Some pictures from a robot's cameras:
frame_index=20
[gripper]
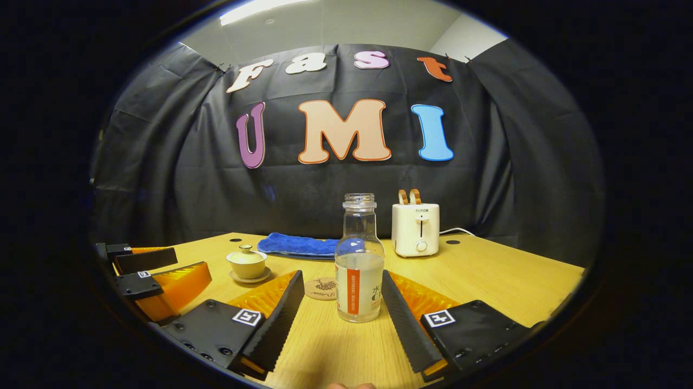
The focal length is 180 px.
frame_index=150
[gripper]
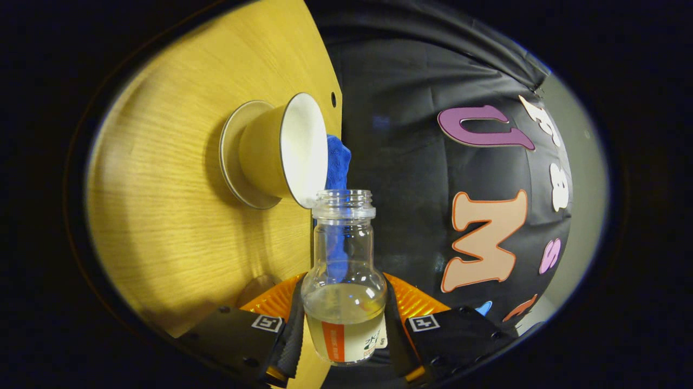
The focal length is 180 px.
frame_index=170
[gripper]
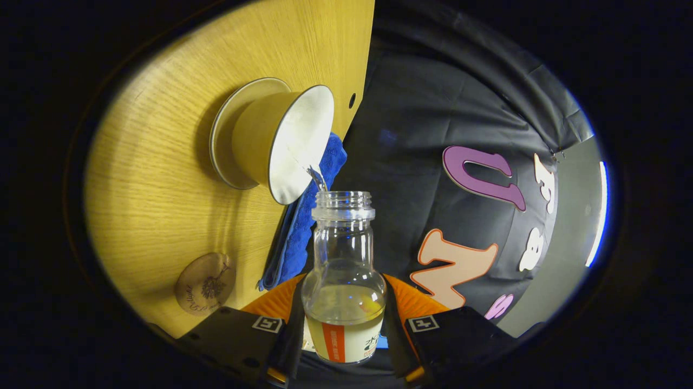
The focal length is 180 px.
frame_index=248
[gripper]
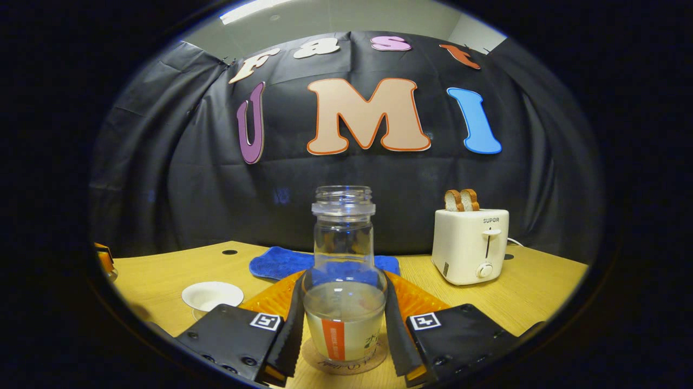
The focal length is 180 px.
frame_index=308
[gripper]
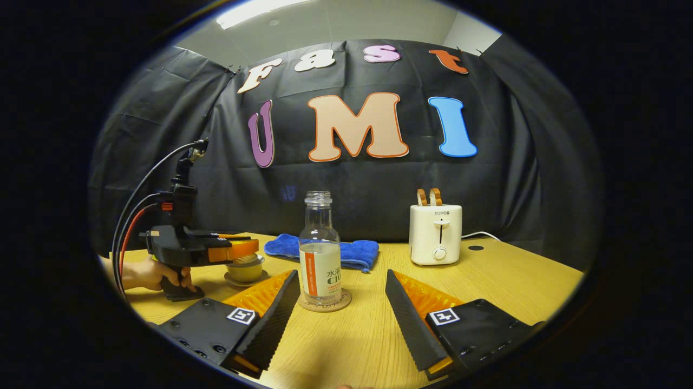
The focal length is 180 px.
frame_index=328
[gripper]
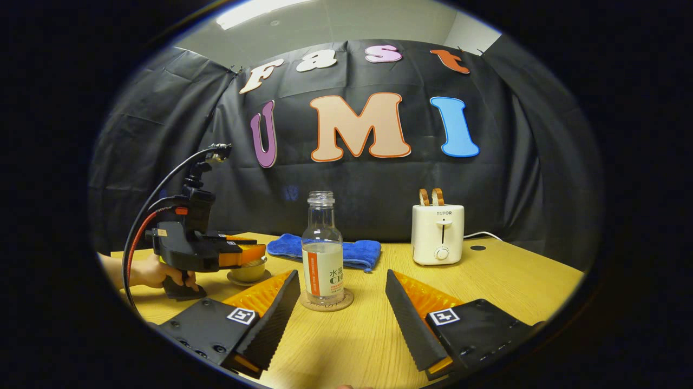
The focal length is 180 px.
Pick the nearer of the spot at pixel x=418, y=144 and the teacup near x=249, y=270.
The teacup near x=249, y=270
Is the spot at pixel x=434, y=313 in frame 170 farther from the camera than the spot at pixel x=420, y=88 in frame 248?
No
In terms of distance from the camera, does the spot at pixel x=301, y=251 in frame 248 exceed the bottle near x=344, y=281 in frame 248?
Yes
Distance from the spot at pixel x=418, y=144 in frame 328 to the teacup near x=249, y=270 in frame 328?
65.3 cm
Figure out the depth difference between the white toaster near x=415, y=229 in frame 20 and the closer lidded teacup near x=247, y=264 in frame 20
16.3 cm
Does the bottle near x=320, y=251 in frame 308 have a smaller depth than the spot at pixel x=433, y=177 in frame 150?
Yes
